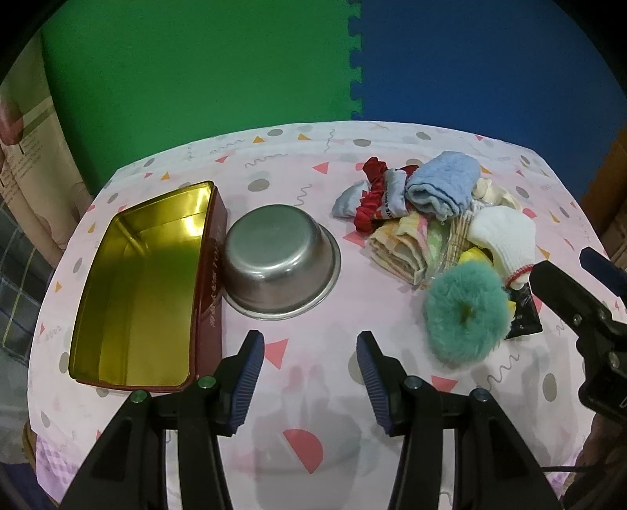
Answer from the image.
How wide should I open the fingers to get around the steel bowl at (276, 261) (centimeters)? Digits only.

11.4

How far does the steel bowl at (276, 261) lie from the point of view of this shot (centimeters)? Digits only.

19.9

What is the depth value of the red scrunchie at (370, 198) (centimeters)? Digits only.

25.0

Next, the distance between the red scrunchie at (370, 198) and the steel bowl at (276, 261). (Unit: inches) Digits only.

5.1

